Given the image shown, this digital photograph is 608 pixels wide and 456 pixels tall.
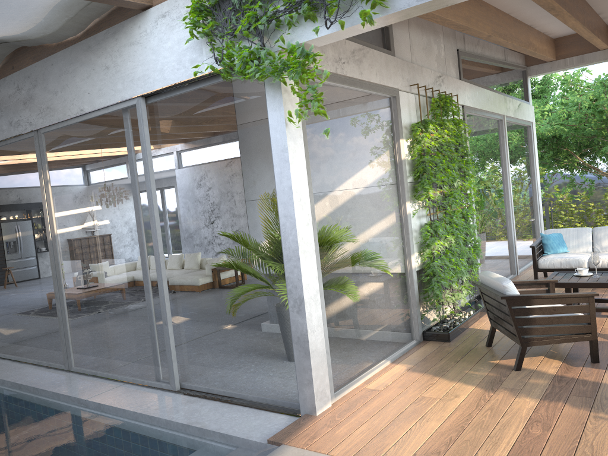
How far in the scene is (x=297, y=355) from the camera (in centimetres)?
400

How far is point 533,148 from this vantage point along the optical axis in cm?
1020

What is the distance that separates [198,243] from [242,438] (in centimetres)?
170

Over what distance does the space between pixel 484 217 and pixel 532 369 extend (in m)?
3.54

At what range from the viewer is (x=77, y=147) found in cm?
542

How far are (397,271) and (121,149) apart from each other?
294 centimetres

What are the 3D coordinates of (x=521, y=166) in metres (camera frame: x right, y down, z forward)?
(3.95, -1.11, 9.55)

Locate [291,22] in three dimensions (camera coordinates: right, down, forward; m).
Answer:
(-0.08, -1.42, 3.64)

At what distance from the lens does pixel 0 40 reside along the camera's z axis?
5460 mm

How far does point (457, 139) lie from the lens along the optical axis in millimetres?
6208

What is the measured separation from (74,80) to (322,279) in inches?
130

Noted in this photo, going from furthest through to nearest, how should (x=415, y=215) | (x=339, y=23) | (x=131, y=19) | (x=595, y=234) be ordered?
(x=595, y=234), (x=415, y=215), (x=131, y=19), (x=339, y=23)

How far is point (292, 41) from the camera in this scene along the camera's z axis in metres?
3.71

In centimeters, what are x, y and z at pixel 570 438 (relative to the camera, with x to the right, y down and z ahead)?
(163, 128, 321)

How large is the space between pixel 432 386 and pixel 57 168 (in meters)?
4.40

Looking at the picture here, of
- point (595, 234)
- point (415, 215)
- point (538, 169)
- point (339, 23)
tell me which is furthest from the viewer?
point (538, 169)

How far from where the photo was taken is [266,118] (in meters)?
4.04

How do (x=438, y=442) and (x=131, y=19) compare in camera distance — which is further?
(x=131, y=19)

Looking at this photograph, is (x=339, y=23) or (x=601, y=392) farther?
(x=601, y=392)

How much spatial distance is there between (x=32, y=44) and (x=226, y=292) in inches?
137

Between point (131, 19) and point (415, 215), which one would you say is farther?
point (415, 215)

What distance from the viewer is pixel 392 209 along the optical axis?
5277mm

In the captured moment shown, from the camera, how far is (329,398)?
4091mm
